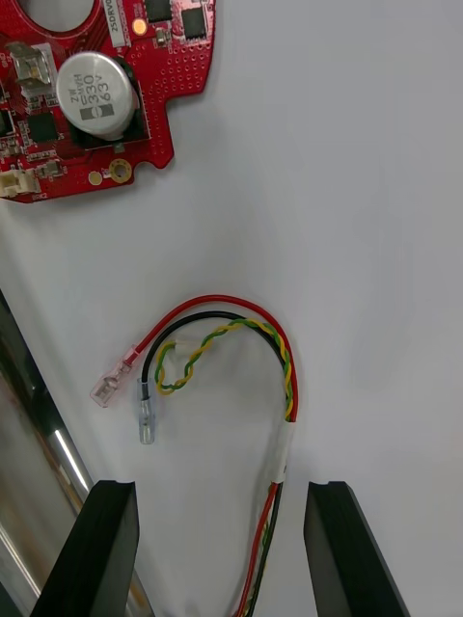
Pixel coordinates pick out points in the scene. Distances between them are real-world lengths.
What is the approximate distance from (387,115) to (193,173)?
52mm

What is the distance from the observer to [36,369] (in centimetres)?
12.8

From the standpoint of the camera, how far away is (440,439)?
124mm

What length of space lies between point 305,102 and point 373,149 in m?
0.022

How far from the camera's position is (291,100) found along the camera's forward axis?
0.317ft

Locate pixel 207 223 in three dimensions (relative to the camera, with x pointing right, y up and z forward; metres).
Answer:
(-0.004, 0.024, 0.108)

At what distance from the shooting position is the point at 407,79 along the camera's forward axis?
93 mm

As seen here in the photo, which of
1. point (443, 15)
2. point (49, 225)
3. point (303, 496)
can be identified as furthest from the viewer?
point (303, 496)

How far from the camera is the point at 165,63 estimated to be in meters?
0.093

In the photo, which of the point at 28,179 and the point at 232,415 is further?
the point at 232,415

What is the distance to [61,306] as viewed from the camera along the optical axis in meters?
0.119

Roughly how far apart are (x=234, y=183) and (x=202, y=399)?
0.224 feet

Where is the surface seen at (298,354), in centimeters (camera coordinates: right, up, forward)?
(2.3, -1.4, 11.8)

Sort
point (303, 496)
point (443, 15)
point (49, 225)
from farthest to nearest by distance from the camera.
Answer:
point (303, 496) > point (49, 225) > point (443, 15)

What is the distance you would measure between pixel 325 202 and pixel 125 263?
60 mm

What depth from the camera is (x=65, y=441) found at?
0.135 m

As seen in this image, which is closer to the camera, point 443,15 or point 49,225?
point 443,15

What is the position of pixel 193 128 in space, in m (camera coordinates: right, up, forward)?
(-0.008, 0.048, 0.100)

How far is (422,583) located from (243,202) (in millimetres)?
156

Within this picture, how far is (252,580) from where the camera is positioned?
149mm

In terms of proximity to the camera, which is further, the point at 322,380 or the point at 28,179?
the point at 322,380

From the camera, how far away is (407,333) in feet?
0.372

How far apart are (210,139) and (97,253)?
4.6cm
